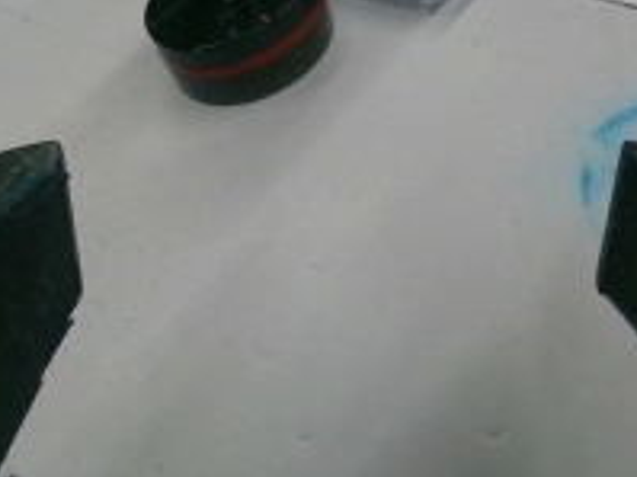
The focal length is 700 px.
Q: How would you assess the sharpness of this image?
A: The image is rather soft and lacks fine detail.
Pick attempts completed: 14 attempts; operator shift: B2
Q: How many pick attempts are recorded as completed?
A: There are 14 attempts recorded as completed.
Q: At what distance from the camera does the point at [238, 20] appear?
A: 187 mm
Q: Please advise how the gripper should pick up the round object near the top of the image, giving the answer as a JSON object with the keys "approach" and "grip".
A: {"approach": "Move above the object with the jaws open and lower them on either side of it", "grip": "Close gently on the outer side wall and lift straight up"}
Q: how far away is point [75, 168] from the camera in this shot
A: 206 mm
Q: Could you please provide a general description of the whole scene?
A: The photo shows a pale, slightly marked surface with two dark gripper jaws visible at the left and right edges. A round, dark object with a red band stands near the top, and part of a further item is visible at the top edge. There is a blue smudge on the surface at the right.
